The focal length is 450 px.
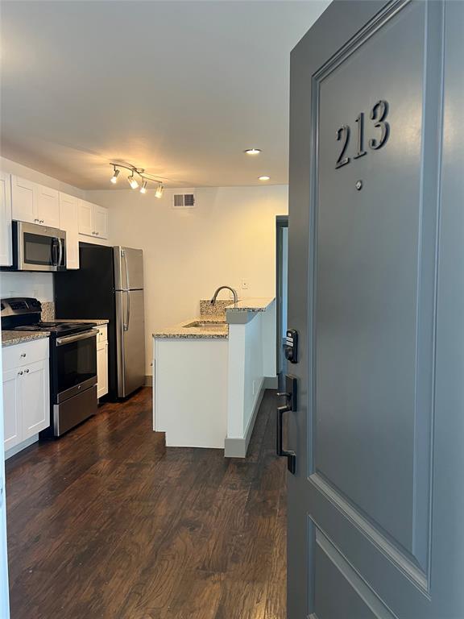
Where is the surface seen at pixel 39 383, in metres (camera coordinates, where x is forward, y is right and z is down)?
(3.71, -1.57, 0.60)

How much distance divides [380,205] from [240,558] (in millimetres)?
1989

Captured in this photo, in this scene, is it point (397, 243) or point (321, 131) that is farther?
point (321, 131)

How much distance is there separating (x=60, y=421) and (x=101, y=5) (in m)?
3.15

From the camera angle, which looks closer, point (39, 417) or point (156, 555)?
point (156, 555)

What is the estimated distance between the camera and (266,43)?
7.22 ft

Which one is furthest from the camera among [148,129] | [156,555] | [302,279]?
[148,129]

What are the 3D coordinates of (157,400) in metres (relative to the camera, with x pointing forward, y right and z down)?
(3.69, -0.60, 0.73)

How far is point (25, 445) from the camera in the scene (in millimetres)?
3664

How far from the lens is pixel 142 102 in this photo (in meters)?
2.91

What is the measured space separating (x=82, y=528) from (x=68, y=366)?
1833mm

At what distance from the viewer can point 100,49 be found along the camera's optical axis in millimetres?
2225

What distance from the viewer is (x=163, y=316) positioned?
5746 millimetres

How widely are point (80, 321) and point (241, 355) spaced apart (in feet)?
6.83

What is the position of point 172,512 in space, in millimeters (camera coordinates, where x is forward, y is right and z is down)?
(2670, -348, 1190)

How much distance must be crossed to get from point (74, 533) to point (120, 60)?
2.49 metres

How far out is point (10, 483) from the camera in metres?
3.04

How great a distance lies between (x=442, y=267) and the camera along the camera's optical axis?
27.0 inches

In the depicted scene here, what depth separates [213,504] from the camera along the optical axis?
2.76 m

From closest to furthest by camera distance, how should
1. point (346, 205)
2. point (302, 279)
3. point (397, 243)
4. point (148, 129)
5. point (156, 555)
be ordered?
point (397, 243) < point (346, 205) < point (302, 279) < point (156, 555) < point (148, 129)

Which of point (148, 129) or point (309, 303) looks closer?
point (309, 303)

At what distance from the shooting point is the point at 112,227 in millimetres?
5781

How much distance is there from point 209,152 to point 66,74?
5.59ft
